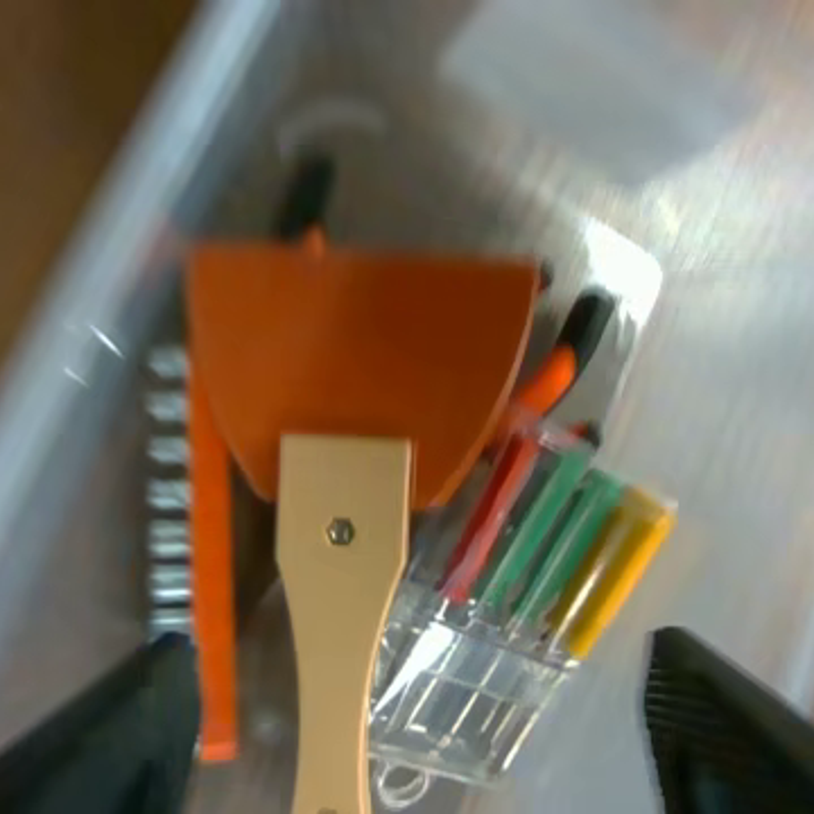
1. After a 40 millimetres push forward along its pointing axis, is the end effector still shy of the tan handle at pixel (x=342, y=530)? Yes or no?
Yes
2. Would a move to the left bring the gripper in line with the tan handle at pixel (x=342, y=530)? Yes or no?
Yes
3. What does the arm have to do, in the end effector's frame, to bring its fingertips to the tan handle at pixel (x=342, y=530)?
Left 21 millimetres, down 41 millimetres, forward 87 millimetres
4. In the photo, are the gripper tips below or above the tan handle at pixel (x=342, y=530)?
Below
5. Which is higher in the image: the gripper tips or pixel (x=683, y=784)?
The gripper tips
